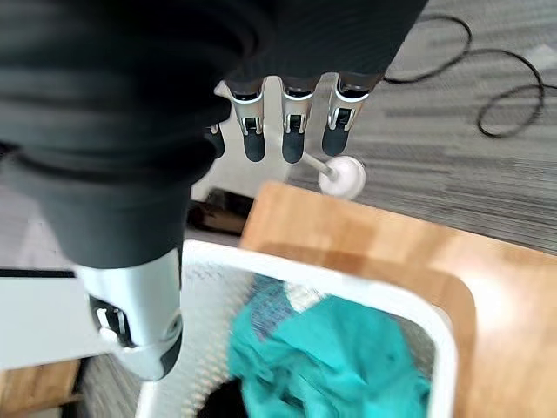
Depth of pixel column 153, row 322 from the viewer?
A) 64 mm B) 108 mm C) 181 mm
A
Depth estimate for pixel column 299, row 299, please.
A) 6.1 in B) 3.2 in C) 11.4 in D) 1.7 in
C
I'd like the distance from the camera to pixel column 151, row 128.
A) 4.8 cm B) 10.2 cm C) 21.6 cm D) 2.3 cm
A
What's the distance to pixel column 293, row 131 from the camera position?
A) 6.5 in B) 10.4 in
A
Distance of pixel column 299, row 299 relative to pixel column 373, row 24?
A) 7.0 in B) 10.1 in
B
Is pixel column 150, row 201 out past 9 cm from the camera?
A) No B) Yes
A
